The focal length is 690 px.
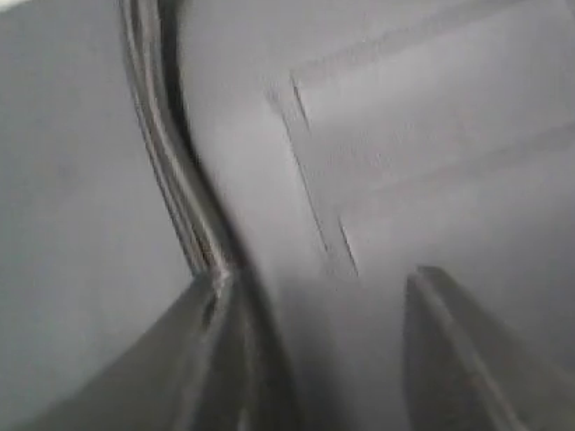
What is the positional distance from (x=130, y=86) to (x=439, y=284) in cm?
11.3

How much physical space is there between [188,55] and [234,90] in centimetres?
1.8

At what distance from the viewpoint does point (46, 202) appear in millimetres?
193

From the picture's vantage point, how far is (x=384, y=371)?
165 millimetres

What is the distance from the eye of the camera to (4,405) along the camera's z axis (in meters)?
0.19

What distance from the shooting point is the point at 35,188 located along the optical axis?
195mm

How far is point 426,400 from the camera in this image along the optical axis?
0.11 m

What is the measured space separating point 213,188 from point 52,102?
55 millimetres

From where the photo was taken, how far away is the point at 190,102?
0.624ft

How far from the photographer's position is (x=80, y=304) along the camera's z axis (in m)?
0.19

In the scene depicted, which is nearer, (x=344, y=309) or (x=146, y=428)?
(x=146, y=428)

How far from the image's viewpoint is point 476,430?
78 mm

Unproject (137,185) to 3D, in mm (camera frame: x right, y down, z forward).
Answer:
(-40, -8, 186)

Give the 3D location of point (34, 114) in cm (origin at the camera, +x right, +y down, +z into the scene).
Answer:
(-7.2, -2.9, 20.0)

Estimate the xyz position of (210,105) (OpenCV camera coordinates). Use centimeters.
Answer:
(-2.1, -3.0, 18.9)

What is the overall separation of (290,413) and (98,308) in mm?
57

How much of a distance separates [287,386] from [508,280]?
0.193ft

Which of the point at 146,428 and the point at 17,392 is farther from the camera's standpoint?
the point at 17,392

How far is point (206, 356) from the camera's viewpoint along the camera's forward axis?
0.303ft

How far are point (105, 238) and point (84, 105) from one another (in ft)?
0.13
